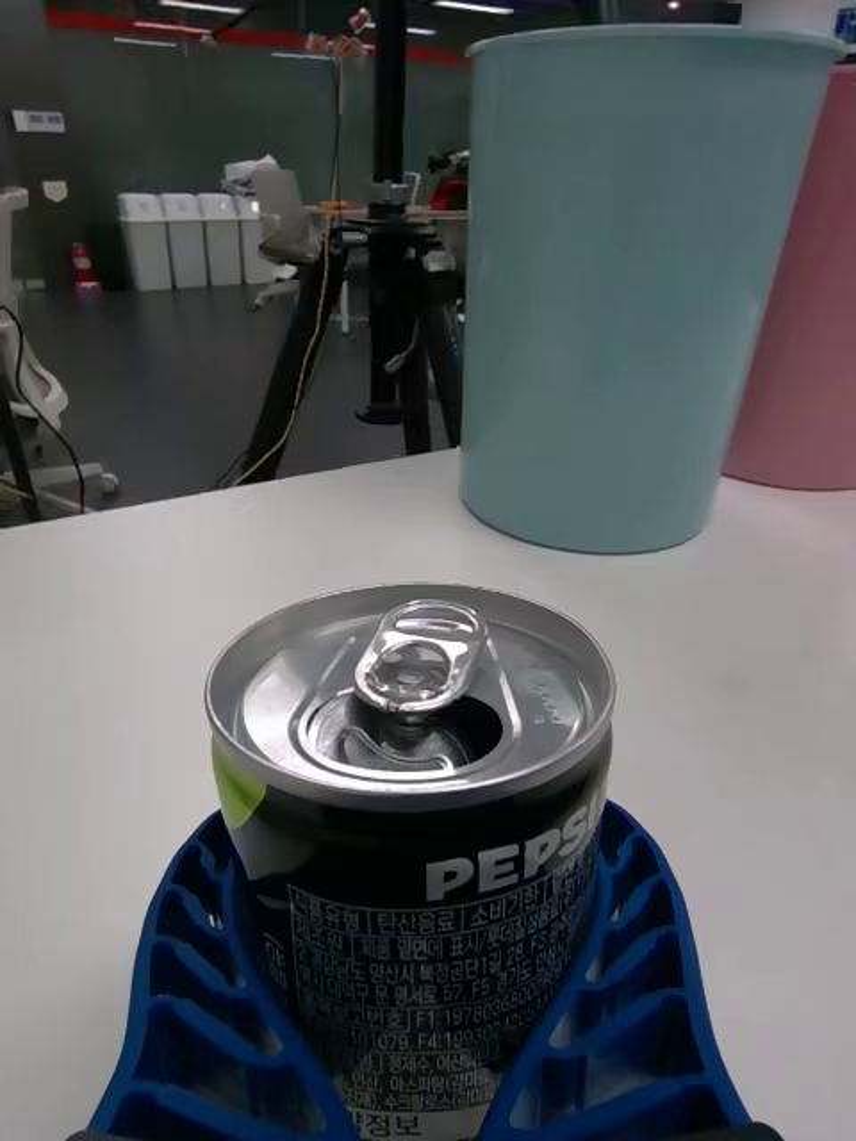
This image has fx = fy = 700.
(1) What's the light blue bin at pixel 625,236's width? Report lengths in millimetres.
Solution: 139 millimetres
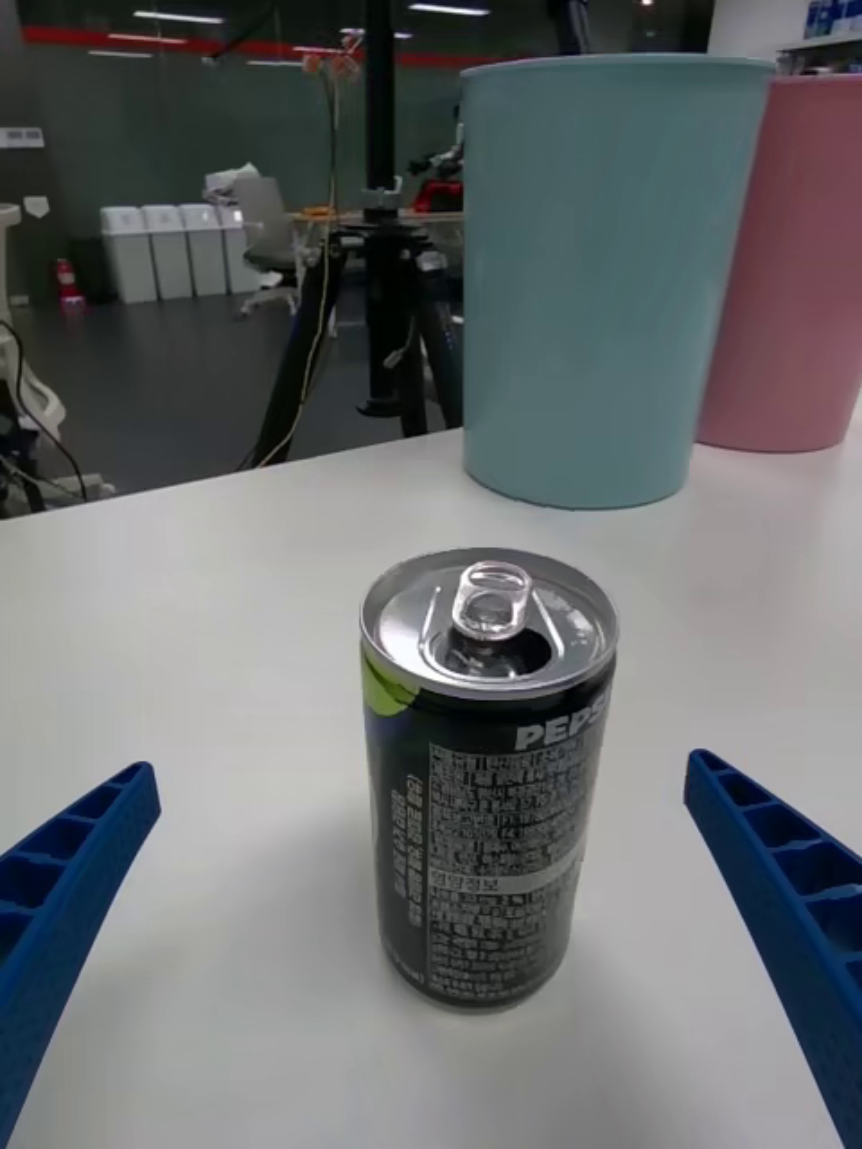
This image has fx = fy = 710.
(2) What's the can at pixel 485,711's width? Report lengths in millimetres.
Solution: 48 millimetres
